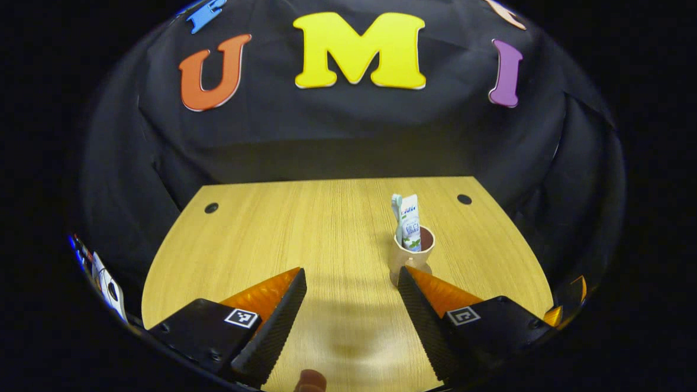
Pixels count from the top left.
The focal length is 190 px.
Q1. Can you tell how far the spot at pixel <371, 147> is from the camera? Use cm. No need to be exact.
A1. about 47 centimetres

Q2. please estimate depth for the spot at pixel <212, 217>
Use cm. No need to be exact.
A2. about 45 centimetres

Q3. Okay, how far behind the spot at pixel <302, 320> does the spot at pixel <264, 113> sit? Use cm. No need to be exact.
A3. about 13 centimetres

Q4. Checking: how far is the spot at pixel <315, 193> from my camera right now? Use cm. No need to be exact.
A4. about 56 centimetres

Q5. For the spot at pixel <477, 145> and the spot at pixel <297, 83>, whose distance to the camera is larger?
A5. the spot at pixel <477, 145>

